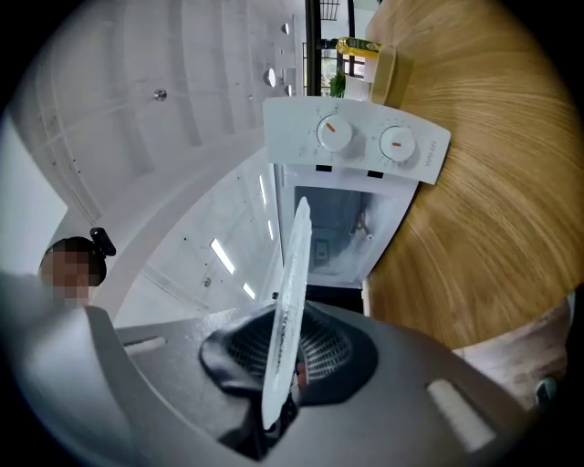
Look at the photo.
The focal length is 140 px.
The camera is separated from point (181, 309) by 209.2 cm.
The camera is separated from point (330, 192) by 47.2 cm.
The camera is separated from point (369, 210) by 32.3 cm.
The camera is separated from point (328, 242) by 52.6 cm.
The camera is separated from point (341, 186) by 19.9 cm.
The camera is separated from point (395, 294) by 22.3 cm.
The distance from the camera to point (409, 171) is 13.5 cm.
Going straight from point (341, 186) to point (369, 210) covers 17.3 cm.
